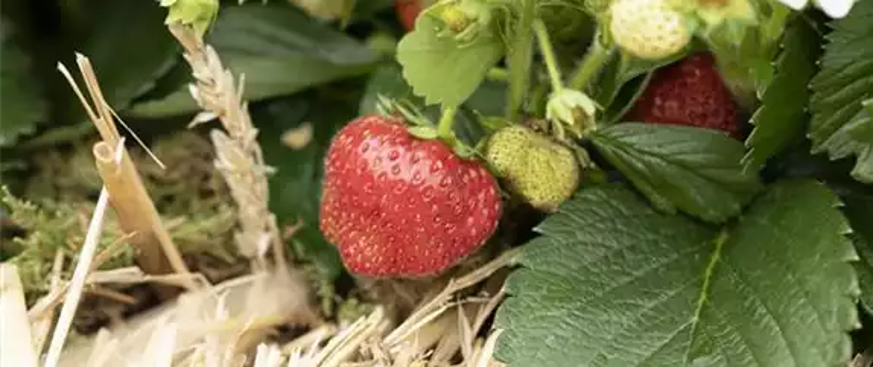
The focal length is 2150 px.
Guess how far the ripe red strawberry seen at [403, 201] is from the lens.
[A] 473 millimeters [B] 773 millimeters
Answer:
A
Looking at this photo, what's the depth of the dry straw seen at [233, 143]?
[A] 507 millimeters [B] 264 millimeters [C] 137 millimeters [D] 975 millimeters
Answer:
A
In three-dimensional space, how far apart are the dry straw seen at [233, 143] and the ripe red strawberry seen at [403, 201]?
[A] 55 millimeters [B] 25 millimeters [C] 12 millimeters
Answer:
A
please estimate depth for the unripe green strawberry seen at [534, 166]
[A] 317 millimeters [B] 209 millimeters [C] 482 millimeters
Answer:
C
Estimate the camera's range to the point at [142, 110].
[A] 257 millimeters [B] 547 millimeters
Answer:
B
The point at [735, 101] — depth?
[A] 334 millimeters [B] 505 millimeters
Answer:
B
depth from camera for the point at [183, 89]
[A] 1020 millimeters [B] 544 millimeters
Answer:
B
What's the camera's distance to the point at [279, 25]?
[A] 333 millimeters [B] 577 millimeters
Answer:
B
